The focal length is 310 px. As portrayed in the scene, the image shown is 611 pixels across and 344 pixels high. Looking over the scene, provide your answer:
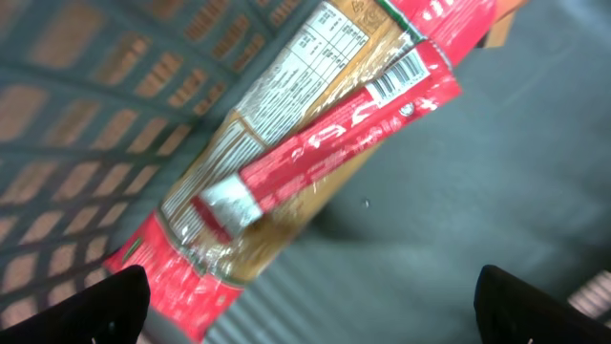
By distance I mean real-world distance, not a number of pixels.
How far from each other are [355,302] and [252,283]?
0.245 feet

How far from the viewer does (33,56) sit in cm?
10.5

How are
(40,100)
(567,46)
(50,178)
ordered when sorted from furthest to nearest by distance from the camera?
(567,46) → (50,178) → (40,100)

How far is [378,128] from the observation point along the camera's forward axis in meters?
0.165

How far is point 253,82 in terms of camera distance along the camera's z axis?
199 millimetres

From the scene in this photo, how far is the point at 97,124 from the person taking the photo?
0.145 metres

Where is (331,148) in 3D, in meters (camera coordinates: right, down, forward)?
(0.014, -0.013, 0.167)

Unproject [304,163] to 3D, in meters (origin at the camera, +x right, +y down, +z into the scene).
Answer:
(-0.001, -0.005, 0.168)

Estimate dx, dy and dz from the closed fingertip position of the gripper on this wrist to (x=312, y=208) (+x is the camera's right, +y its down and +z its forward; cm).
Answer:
(0.5, -1.2, 9.3)

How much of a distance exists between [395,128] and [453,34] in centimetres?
5.9

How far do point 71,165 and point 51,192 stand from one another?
18 mm

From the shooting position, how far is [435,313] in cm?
20.5

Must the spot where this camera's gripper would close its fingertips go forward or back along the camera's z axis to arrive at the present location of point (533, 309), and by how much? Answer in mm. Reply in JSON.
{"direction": "back", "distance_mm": 28}

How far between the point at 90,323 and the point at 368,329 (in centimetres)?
18.5

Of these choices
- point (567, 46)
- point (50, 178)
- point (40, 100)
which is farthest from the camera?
point (567, 46)

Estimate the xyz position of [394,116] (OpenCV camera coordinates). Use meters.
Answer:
(0.047, -0.030, 0.164)

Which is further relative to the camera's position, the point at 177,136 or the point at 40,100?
the point at 177,136

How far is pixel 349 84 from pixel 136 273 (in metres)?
0.132

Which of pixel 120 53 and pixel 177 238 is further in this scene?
pixel 177 238

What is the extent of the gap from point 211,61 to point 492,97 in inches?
6.54

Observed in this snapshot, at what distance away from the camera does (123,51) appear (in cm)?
12.8

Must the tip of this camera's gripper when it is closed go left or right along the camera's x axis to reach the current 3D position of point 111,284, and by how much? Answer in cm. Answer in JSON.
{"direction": "left", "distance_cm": 5.0}

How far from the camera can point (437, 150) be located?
195 mm

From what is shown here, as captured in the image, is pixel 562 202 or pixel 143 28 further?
pixel 562 202

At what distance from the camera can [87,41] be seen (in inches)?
4.48

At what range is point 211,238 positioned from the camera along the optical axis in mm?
183

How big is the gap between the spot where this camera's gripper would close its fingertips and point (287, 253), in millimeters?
125
